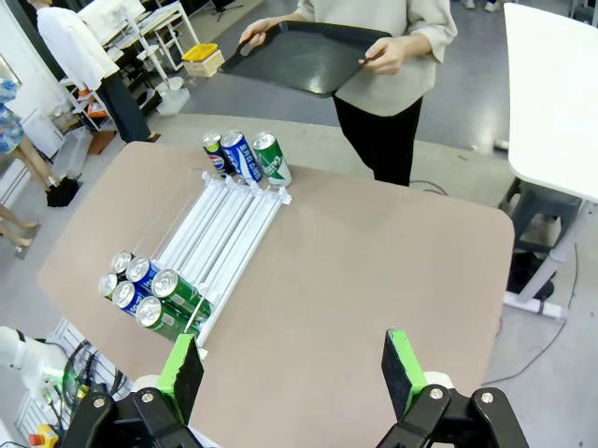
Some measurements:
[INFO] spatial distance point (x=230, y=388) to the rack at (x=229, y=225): 0.35 m
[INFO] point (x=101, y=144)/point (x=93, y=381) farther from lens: point (x=101, y=144)
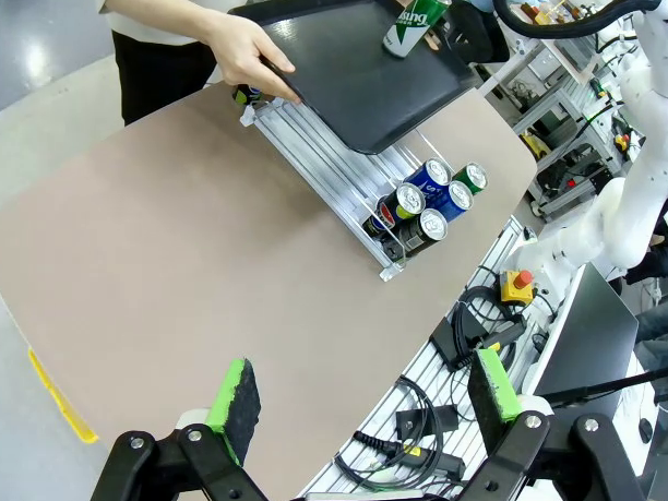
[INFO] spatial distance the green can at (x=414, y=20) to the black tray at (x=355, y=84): 0.14 m
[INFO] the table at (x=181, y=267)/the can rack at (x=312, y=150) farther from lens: the can rack
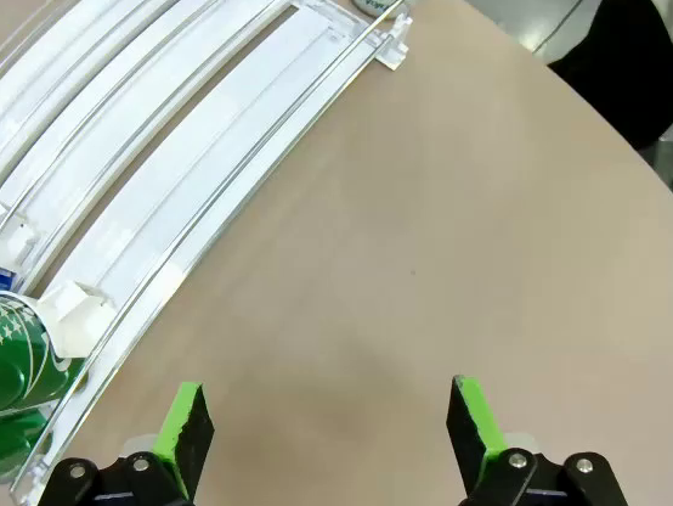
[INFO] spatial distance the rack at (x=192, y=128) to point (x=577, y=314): 0.29 m
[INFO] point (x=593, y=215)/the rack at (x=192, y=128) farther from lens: point (x=593, y=215)
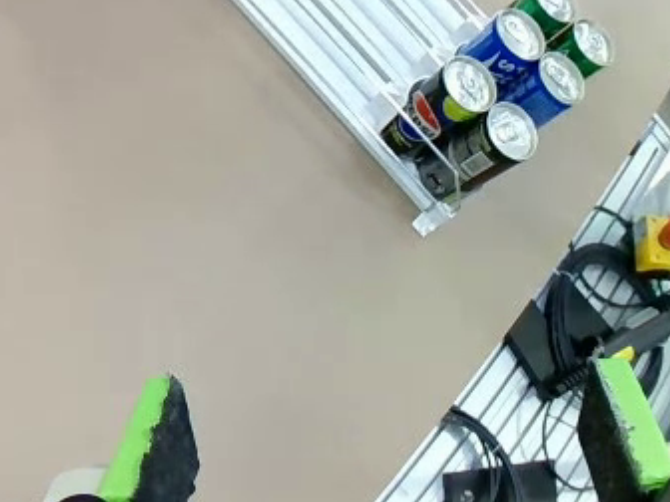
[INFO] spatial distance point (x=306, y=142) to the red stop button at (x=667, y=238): 0.56 m
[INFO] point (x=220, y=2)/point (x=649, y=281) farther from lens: point (x=649, y=281)
